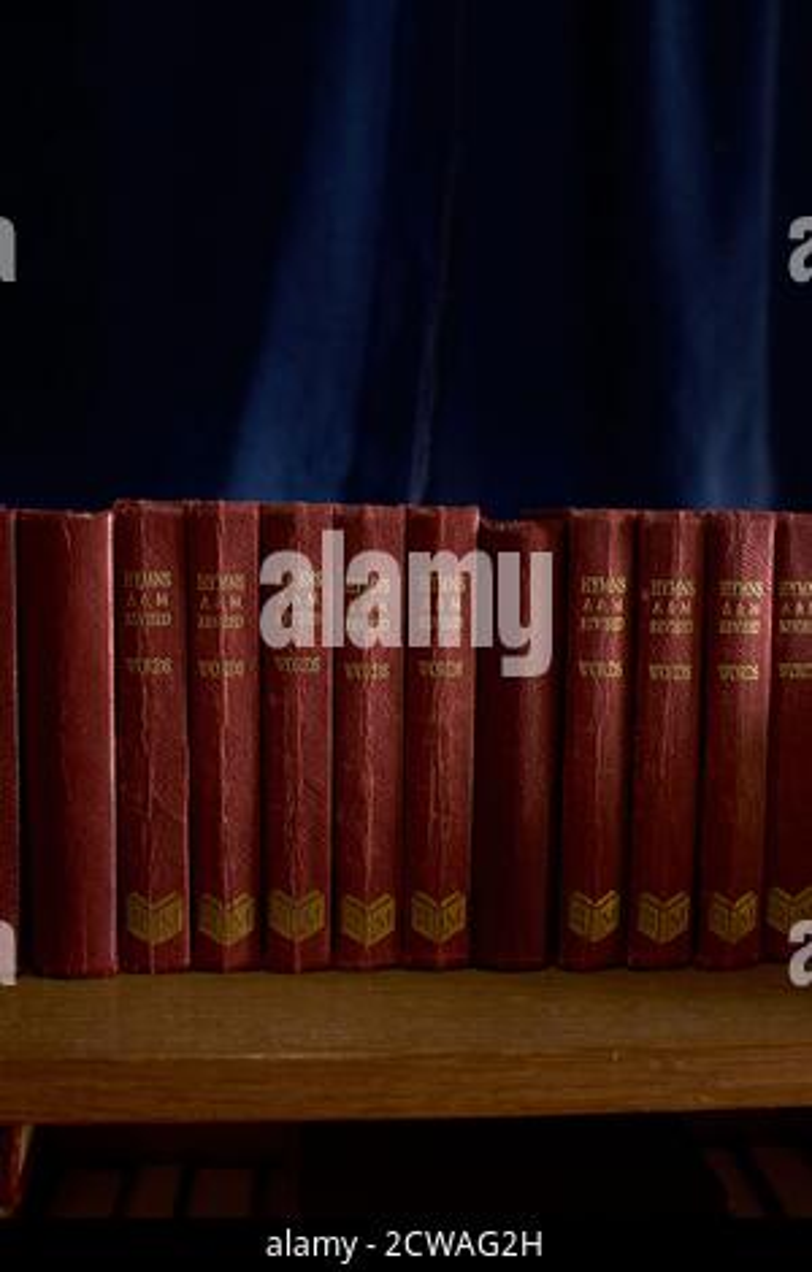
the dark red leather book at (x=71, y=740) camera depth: 23.6 in
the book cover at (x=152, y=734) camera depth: 23.8 in
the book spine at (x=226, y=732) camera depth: 24.0 in
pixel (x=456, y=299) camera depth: 31.8 in
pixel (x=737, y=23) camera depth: 31.3 in
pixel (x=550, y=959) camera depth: 24.9 in
